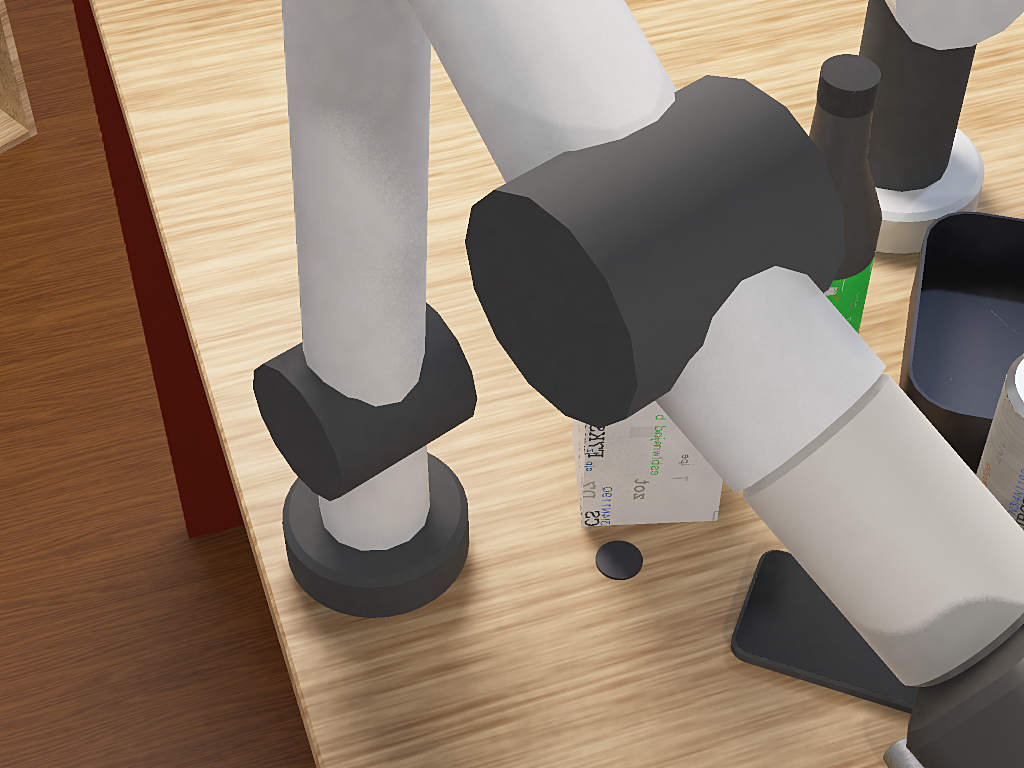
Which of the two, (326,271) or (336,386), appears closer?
(326,271)

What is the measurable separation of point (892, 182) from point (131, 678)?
1047 millimetres

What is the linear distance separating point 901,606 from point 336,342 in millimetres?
374

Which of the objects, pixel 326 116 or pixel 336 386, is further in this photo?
pixel 336 386

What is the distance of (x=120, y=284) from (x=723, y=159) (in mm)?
1815

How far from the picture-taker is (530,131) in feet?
1.694

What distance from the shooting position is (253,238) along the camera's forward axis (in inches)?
44.99

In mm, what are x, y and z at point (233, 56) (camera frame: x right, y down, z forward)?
(-200, -235, 1273)

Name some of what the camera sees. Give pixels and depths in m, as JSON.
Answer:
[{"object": "coin", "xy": [619, 560], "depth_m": 0.966}]

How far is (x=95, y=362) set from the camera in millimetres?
2135

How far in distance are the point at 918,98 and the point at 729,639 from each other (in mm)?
359

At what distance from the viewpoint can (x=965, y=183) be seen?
3.698ft

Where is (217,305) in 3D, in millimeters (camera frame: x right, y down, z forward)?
(-183, -49, 1101)

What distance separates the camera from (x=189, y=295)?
1.107 m

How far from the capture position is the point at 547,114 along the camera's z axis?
20.19 inches

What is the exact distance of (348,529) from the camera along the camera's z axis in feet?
3.020

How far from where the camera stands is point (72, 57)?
8.336ft

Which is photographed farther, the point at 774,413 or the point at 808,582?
the point at 808,582
